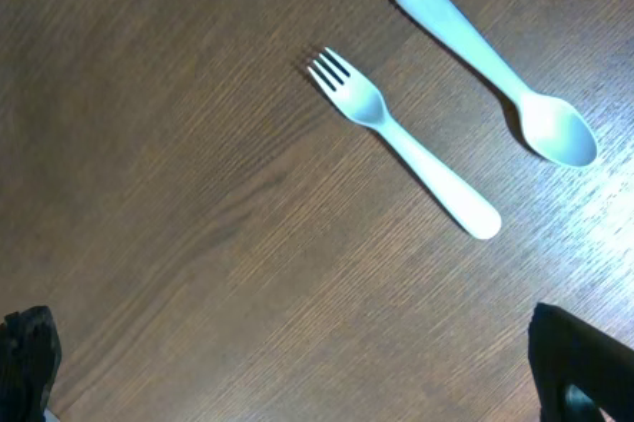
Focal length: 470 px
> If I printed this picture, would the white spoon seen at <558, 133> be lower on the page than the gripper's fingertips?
no
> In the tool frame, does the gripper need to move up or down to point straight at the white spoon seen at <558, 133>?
down
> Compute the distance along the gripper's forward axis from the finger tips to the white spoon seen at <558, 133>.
about 194 mm
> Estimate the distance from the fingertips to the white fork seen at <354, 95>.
about 216 mm
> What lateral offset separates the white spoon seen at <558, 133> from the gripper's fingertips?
right: 168 mm
